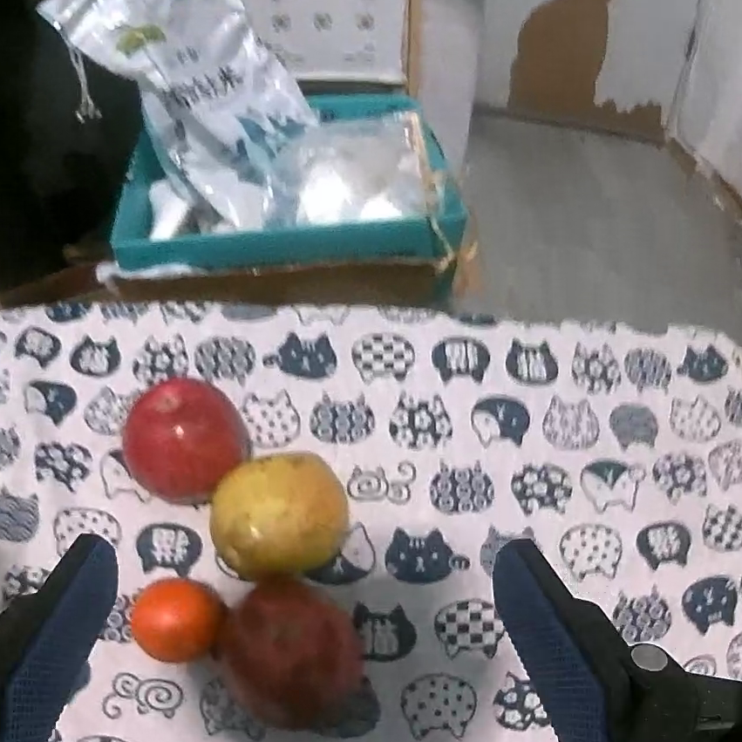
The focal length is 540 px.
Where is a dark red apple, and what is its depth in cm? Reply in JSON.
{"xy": [296, 645], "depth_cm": 21.7}
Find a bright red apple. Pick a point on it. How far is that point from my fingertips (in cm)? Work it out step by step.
Where the fingertips would meet: pixel (308, 551), depth: about 12.9 cm
Bright red apple: pixel (184, 439), depth: about 27.7 cm
Forward = object depth - fingertip depth = 27.7 - 12.9 = 14.8 cm
Right of the fingertips: about -6.3 cm
Down from the fingertips: about -1.7 cm
Straight-line distance = sqrt(forward^2 + right^2 + down^2) = sqrt(14.8^2 + (-6.3)^2 + (-1.7)^2) = 16.2 cm
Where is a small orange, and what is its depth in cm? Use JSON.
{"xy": [177, 619], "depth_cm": 24.1}
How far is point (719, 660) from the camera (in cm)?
22.1
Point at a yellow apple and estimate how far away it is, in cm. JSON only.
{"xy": [280, 526], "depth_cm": 24.5}
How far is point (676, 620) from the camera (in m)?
0.246
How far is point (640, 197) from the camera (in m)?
1.153
